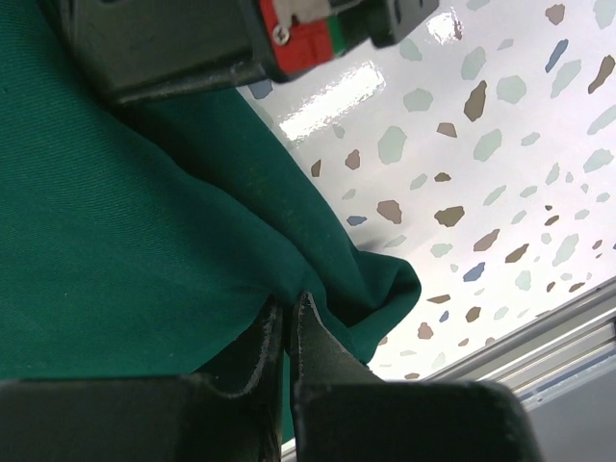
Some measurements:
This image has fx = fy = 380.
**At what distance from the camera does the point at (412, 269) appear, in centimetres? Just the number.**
22.2

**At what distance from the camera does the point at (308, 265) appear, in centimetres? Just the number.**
16.8

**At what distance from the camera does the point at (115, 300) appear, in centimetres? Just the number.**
15.4

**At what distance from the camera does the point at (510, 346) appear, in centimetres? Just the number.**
31.9

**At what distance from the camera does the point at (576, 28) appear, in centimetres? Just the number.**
18.8

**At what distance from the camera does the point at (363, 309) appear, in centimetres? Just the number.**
20.6

